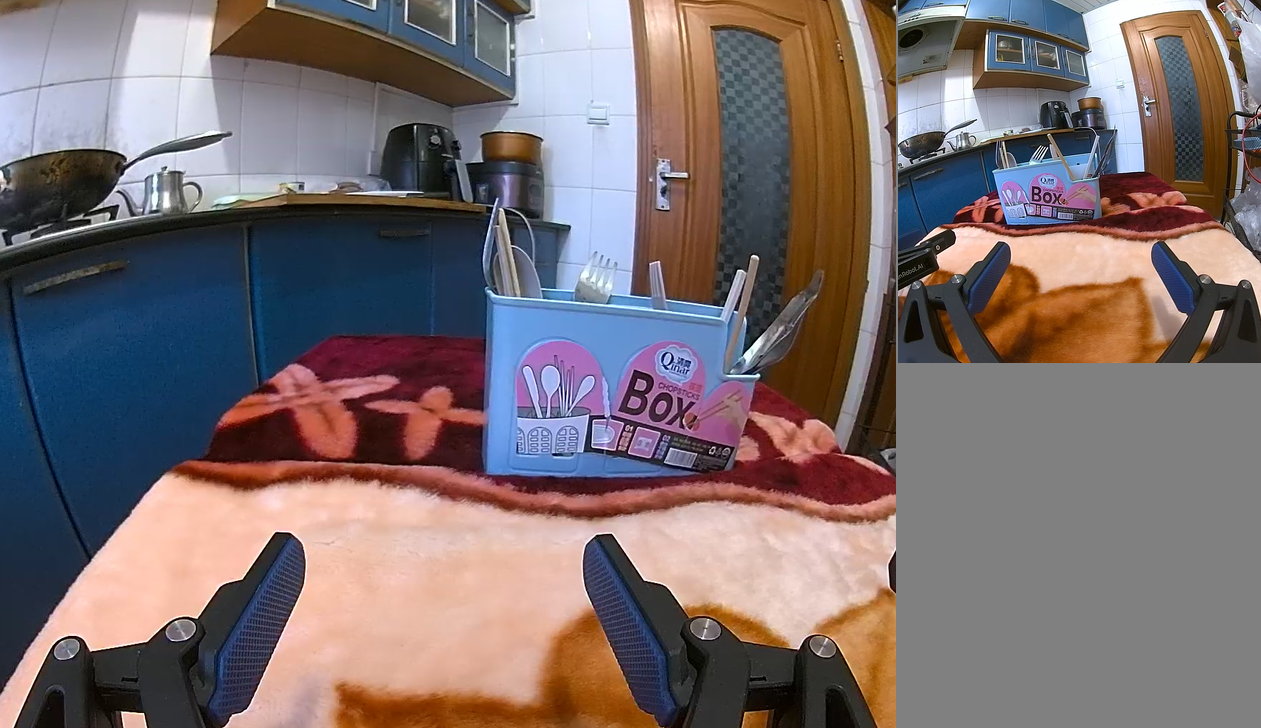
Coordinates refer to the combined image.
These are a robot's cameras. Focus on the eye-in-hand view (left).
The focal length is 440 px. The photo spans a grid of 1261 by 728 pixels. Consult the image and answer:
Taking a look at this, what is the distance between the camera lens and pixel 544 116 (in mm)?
1496

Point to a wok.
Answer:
[47,183]

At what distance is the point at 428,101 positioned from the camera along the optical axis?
1573 millimetres

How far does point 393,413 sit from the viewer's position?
33.5 cm

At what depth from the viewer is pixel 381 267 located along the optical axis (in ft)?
2.885

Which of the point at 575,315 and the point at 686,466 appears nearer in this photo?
the point at 575,315

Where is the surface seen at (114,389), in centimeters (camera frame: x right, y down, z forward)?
(-46.2, 1.9, 48.4)

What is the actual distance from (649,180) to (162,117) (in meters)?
1.448

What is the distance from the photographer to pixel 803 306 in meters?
0.225

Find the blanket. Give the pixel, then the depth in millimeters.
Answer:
[458,575], 174 millimeters

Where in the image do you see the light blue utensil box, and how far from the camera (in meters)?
[615, 391], 0.242 meters

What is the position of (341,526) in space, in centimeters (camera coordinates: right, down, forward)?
(-5.2, 7.9, 20.2)

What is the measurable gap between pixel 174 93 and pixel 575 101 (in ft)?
4.377

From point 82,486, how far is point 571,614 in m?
0.643

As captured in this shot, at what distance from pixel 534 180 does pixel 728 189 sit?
2.191ft

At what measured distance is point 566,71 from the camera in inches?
54.56

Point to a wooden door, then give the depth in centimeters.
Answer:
(744, 183), 111.0 centimeters

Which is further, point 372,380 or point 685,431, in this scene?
point 372,380

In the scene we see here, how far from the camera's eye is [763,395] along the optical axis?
0.407 m

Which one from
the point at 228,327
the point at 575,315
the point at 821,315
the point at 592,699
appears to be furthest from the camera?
the point at 821,315

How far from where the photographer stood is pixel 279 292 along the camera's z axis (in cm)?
69.4
